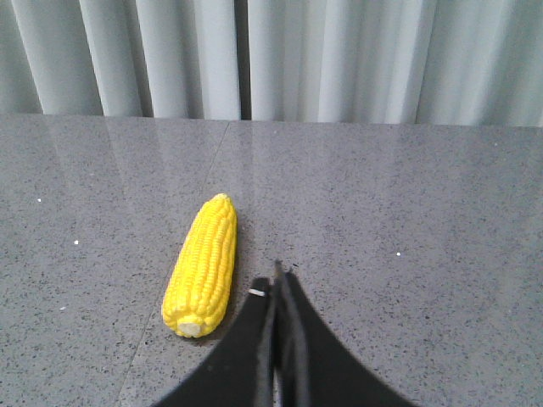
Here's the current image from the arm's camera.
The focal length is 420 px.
**how wide would u say the corn is
[centimetres] Digits only.**
4.8

